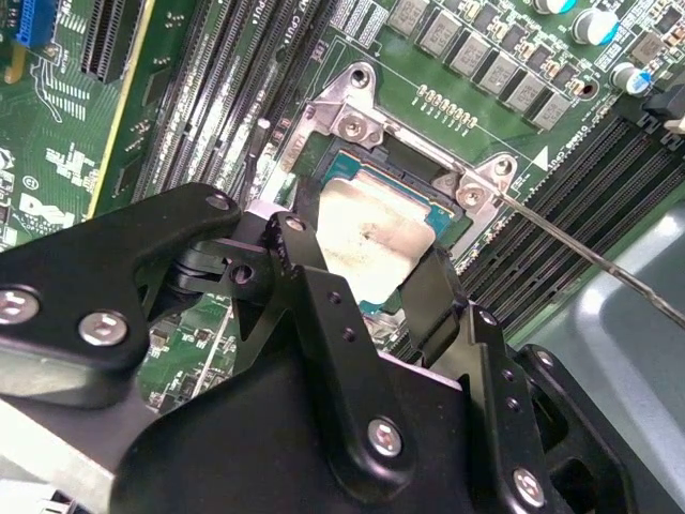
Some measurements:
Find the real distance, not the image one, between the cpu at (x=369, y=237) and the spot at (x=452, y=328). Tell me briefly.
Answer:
About 0.043 metres apart.
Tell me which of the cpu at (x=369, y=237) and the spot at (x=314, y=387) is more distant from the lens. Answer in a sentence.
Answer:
The cpu at (x=369, y=237) is the farther one.
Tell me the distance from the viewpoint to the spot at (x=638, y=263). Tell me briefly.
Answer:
0.159 metres.
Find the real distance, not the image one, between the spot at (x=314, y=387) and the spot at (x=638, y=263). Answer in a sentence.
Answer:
It comes to 0.148 metres.
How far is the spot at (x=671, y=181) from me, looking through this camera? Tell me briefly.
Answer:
About 0.141 metres.
